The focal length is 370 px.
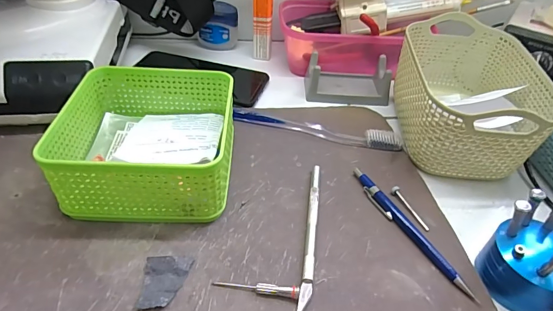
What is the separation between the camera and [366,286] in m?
0.263

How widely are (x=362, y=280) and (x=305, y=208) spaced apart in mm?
74

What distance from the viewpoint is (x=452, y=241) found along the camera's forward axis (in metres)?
0.293

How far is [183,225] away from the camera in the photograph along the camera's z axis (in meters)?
0.291

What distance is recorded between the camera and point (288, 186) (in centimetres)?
32.9

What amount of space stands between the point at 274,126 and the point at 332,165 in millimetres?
76

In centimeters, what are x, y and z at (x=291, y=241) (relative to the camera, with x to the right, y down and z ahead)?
(1.1, 6.7, 28.6)

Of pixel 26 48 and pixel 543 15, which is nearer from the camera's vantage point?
pixel 26 48

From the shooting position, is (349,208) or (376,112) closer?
(349,208)

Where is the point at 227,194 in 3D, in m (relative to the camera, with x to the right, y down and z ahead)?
(-0.041, 0.033, 0.313)

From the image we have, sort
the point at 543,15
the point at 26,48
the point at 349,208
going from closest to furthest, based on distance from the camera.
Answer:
the point at 349,208, the point at 26,48, the point at 543,15

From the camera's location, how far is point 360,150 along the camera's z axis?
37.1 centimetres

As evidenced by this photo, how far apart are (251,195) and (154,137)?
3.76 inches

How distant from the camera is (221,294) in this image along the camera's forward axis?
0.252m

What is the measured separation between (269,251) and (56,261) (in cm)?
15.1

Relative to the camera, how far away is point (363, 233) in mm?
297

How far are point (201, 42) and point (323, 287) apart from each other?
38.0 centimetres

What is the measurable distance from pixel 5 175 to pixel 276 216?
232mm

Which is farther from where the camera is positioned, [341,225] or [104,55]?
[104,55]

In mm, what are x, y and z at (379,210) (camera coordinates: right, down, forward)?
(87, 46, 313)

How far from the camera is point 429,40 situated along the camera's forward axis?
41.0 cm

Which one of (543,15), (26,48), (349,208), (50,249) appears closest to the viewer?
(50,249)

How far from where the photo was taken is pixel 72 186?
260mm
